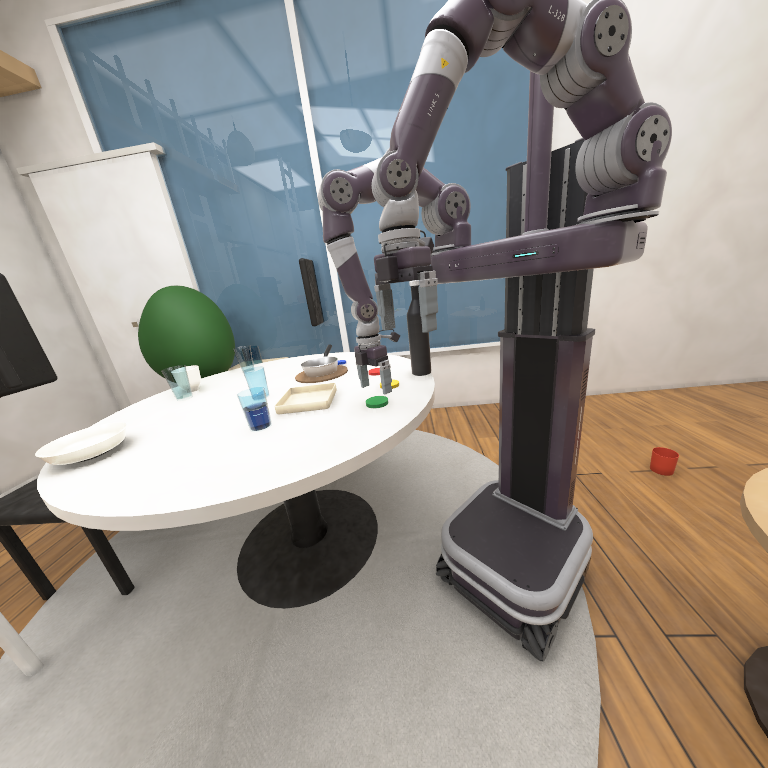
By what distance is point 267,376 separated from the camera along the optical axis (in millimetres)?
1350

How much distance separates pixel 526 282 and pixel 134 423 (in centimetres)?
133.6

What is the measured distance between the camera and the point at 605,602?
0.98 meters

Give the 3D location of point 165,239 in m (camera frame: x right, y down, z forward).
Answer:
(-1.618, -1.070, 2.140)

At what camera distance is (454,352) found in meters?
2.39

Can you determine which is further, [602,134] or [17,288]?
[17,288]

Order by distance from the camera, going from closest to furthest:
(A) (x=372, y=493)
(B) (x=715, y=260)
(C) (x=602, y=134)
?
(C) (x=602, y=134) → (A) (x=372, y=493) → (B) (x=715, y=260)

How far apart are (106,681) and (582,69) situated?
6.201 ft

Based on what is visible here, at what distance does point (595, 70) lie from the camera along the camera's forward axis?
425 millimetres

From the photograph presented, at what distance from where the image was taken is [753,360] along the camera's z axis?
2.27 meters

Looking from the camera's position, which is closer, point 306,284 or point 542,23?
point 542,23

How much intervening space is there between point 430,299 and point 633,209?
1.270 ft

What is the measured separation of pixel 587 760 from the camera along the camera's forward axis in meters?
0.66

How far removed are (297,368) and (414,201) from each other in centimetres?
110.6

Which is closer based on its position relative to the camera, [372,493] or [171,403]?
[171,403]

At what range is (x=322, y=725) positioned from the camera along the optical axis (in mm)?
764

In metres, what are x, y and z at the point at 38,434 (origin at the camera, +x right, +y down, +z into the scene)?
(-2.571, 0.376, 2.150)

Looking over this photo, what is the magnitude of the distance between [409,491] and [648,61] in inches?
113.94

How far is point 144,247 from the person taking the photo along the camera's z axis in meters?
2.17

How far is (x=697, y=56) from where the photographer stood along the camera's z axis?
1.70 meters

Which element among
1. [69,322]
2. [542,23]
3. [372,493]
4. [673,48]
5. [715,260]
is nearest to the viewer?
[542,23]

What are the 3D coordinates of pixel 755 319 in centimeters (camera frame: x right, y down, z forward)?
(278.3, -48.3, 216.6)

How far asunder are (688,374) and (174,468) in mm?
3392
